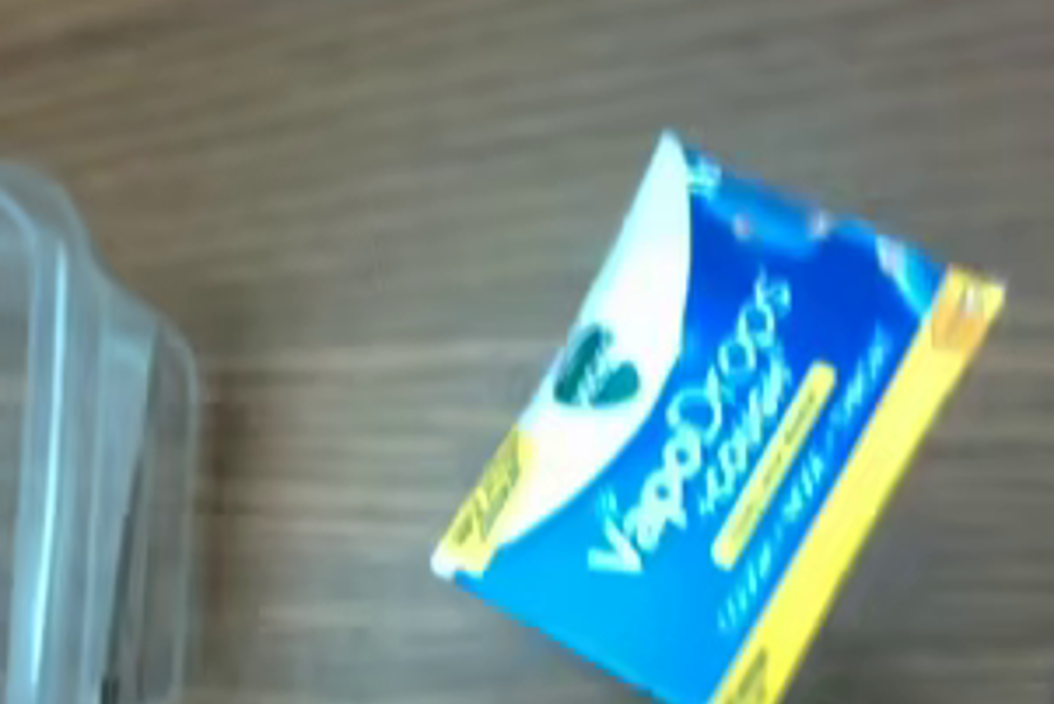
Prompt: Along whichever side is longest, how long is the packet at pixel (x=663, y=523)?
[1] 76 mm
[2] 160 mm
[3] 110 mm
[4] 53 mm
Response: [3] 110 mm

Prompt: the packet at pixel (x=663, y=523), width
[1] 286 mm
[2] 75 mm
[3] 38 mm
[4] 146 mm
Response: [2] 75 mm

